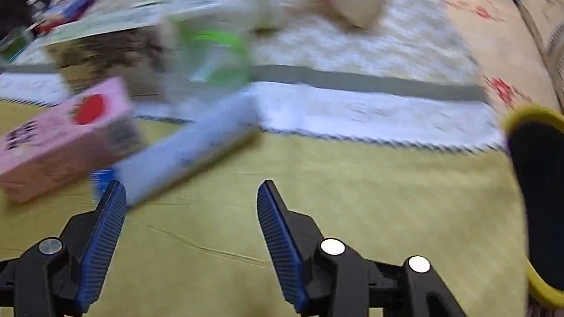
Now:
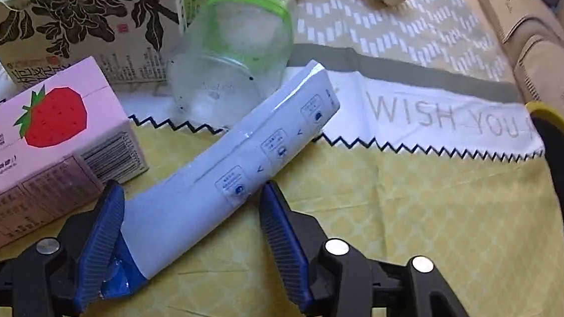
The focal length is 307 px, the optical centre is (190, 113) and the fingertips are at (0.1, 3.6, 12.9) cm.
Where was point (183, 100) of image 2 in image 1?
[169, 103]
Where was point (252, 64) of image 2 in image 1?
[215, 83]
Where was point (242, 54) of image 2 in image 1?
[208, 76]
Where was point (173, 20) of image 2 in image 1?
[171, 52]
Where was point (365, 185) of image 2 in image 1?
[288, 162]
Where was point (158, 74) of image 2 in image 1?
[162, 87]
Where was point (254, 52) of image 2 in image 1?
[216, 75]
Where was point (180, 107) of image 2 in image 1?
[169, 109]
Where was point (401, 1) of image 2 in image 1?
[372, 22]
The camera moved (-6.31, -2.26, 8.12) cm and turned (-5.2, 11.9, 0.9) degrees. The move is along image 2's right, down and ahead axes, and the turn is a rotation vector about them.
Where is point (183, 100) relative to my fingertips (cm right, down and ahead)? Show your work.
Match in image 1: (169, 103)
Lens distortion: small
With the camera's turn undone = (169, 103) rotated by (5.2, -11.9, -0.9) degrees = (102, 75)
Shift in x = 102 - 183 = -81 px
Pixels from centre = 102 - 190 = -88 px
Depth = (focal length × move right - pixels from centre × move ahead) / shift = (307 × (-6.31) - (-88) × 8.12) / (-81) = (-1937.17 - (-714.56)) / (-81) = -1222.61 / (-81) = 15.1 cm
Right of the camera = (x - centre x) × depth / focal length = (183 - 190) × 15.1 / 307 = -0.3 cm
Down from the camera = (y - centre y) × depth / focal length = (100 - 113) × 15.1 / 307 = -0.6 cm
Offset = (right, down, depth) - fingertips = (-0.3, -0.6, 15.1) - (0.1, 3.6, 12.9) = (-0.4, -4.2, 2.2) cm
Between the fingers? no
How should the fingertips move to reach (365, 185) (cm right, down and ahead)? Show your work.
Match in image 1: (288, 162)
Lens distortion: too large to triangulate
Estimated depth ≈ 13.3 cm
Right of the camera ≈ 8.8 cm
Down from the camera ≈ 3.6 cm
Offset = (right, down, depth) - fingertips = (8.8, 3.6, 13.3) - (0.1, 3.6, 12.9) = (8.7, 0.0, 0.4) cm
Between the fingers? no
